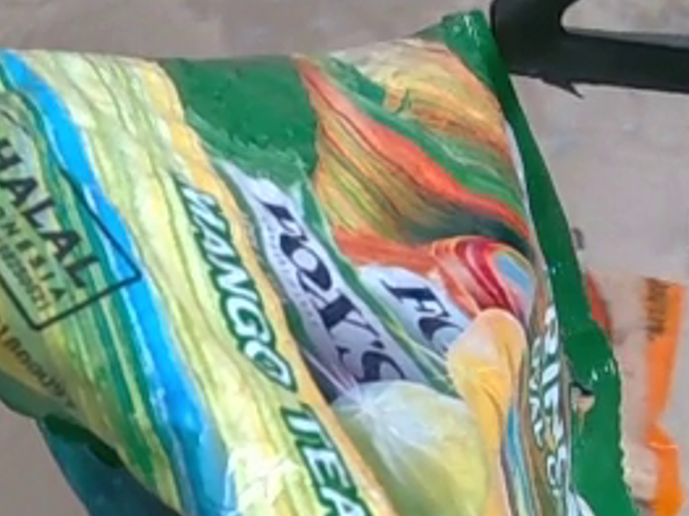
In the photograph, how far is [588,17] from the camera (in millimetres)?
502

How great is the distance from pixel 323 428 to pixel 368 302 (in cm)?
2.3

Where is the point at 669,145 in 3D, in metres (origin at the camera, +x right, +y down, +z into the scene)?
(0.148, -0.051, 0.467)

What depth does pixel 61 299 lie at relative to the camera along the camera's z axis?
0.068 meters

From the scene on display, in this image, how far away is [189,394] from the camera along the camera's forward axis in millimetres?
68

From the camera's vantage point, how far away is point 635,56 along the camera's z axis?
0.209 meters

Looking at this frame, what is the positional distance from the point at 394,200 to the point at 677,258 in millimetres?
338

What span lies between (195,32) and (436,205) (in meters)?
0.287

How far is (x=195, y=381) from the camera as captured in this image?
0.225ft

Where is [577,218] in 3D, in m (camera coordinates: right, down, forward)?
(0.093, -0.015, 0.410)

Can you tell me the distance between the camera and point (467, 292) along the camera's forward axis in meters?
0.107

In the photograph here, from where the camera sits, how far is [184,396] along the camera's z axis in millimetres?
68

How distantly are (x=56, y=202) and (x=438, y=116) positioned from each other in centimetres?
7.2

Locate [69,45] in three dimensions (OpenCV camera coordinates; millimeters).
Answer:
(-94, -72, 355)

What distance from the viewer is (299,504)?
0.067m

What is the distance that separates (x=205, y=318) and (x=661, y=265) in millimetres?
370

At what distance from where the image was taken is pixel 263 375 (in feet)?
0.236
